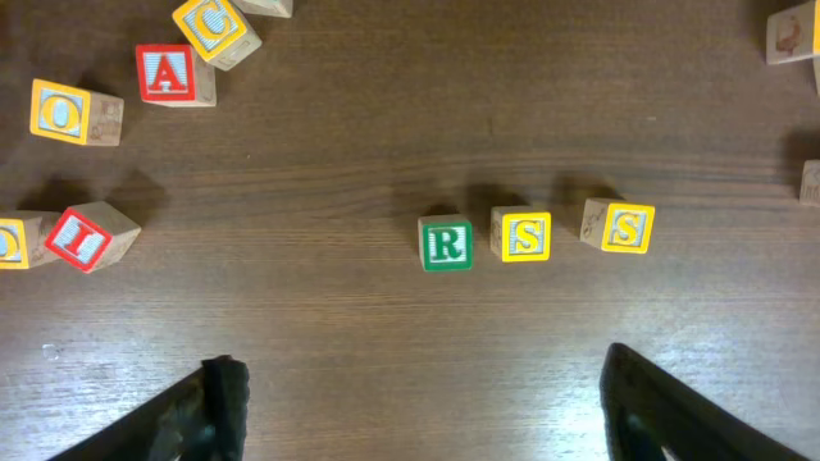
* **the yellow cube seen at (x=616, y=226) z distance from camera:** 25.8cm.
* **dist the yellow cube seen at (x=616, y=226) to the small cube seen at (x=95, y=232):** 31.4cm.
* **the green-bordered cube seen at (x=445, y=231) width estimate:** 3.2cm.
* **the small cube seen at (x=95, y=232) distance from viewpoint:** 24.2cm.
